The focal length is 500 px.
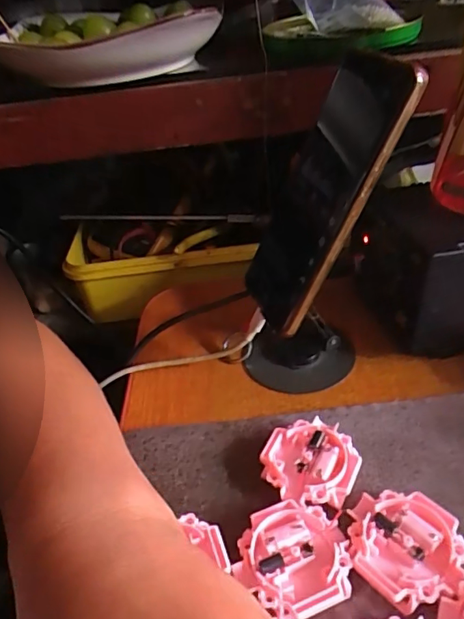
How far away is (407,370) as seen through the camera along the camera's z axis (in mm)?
354

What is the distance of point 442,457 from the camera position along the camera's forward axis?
0.947ft

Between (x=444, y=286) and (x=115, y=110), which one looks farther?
(x=115, y=110)

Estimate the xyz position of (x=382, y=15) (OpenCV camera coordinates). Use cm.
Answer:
(13.3, -25.9, 42.9)

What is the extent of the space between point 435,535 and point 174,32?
13.93 inches

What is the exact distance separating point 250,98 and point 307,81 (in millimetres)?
48

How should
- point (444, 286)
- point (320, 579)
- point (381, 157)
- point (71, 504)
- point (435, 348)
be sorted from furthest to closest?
1. point (435, 348)
2. point (444, 286)
3. point (381, 157)
4. point (320, 579)
5. point (71, 504)

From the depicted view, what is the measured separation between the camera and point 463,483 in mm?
275

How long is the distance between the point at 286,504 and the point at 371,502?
0.043 meters

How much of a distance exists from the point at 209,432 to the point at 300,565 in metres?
0.103

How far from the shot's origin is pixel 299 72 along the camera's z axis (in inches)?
15.15

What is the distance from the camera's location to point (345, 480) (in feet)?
0.879

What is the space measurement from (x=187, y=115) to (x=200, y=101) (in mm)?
17

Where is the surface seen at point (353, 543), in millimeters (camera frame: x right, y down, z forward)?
(59, 113, 242)

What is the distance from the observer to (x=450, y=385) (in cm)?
33.7

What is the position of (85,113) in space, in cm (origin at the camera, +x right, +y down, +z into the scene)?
(-11.2, -15.0, 37.9)

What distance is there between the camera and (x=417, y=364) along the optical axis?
357 millimetres

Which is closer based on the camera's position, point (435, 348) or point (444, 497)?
point (444, 497)

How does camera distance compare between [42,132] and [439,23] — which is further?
[439,23]

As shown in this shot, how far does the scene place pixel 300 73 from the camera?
0.384m

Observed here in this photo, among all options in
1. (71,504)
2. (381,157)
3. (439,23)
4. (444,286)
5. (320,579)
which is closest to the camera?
(71,504)

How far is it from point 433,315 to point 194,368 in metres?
0.175

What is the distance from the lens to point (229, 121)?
0.391 m
